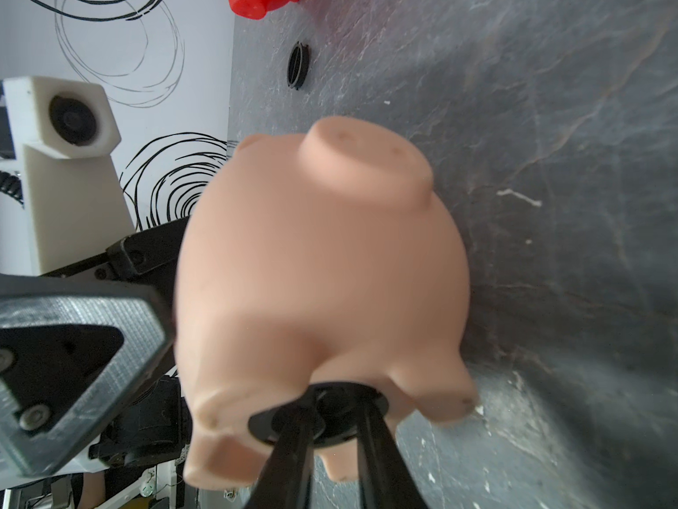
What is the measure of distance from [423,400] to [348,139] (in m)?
0.071

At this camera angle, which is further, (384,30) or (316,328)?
(384,30)

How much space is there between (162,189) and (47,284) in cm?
58.6

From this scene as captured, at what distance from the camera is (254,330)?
0.069m

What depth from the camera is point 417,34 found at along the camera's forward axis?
14.4 cm

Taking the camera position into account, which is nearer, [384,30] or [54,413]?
[54,413]

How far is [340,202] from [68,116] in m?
0.146

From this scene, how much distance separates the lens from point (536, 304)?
97 millimetres

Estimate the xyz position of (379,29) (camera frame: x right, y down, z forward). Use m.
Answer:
(0.023, -0.121, 0.170)

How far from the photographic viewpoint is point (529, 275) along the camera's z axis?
9.9 cm

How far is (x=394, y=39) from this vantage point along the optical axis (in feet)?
0.520

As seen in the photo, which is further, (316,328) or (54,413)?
(54,413)

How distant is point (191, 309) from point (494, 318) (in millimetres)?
100

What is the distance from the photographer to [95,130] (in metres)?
0.144

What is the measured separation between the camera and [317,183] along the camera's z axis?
7.7 cm

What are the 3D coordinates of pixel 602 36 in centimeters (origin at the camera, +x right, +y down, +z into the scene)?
(7.4, -5.7, 8.3)

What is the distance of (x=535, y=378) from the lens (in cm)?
9.7
